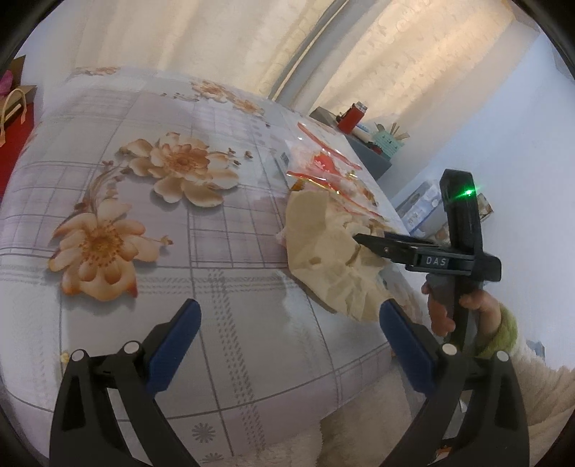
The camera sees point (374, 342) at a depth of 19.9 cm.
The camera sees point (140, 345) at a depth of 6.3 cm.
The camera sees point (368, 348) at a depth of 19.2 cm.
